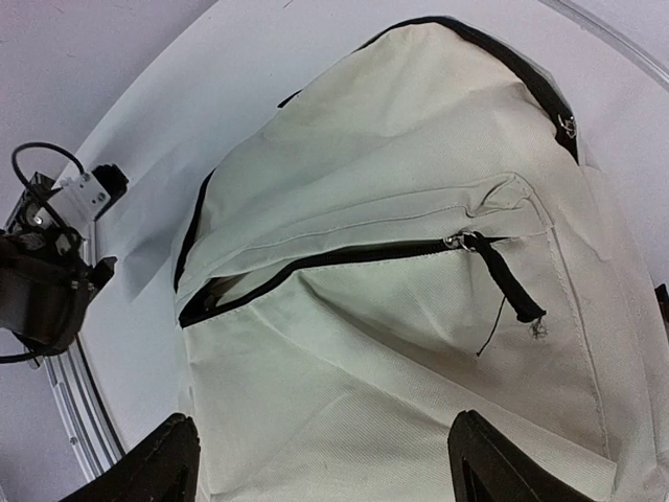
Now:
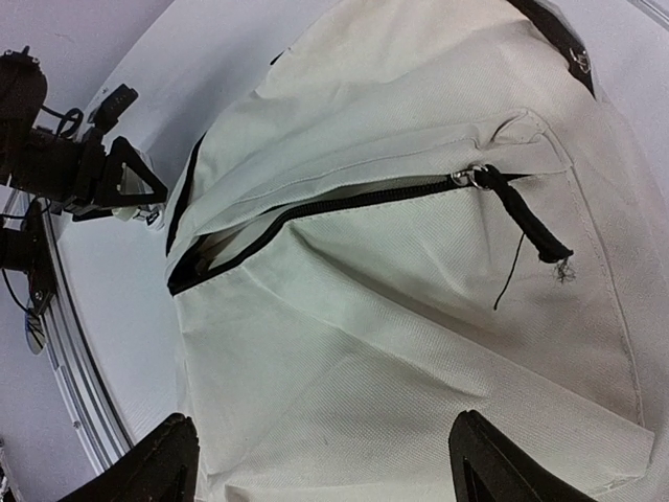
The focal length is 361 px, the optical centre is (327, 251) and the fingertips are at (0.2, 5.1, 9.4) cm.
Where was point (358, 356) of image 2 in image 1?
[355, 392]
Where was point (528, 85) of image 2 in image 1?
[517, 150]
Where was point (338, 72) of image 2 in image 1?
[342, 122]
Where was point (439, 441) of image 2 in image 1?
[425, 467]
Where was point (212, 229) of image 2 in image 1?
[226, 273]
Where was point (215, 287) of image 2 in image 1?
[224, 322]
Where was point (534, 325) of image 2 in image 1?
[512, 370]
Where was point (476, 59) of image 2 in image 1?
[471, 123]
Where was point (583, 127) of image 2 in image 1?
[565, 190]
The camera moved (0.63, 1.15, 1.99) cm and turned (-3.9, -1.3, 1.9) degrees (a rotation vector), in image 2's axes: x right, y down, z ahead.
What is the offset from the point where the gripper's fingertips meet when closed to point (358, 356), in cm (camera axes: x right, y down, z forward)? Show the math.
In image 1: (355, 392)
Lens distortion: small
Without the rotation = (355, 392) rotated by (3.9, 1.3, -1.9) degrees = (367, 364)
Parallax in x = 367 − 358 = 9 px, too small to triangulate
Depth by eye ≈ 14.9 cm
Right of the camera = (x − centre x) × depth ÷ focal length = (358 − 327) × 14.9 ÷ 361 = 1.3 cm
Down from the camera = (y − centre y) × depth ÷ focal length = (356 − 251) × 14.9 ÷ 361 = 4.3 cm
Offset = (right, down, depth) − fingertips = (1.3, 4.3, 14.9) − (0.2, 5.1, 9.4) = (1.1, -0.8, 5.5) cm
Between the fingers? no
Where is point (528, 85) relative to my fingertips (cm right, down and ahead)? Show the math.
In image 1: (517, 150)
Lens distortion: too large to triangulate
Depth by eye ≈ 14.0 cm
Right of the camera ≈ 9.5 cm
Down from the camera ≈ -7.9 cm
Offset = (right, down, depth) − fingertips = (9.5, -7.9, 14.0) − (0.2, 5.1, 9.4) = (9.3, -13.0, 4.6) cm
Between the fingers? no
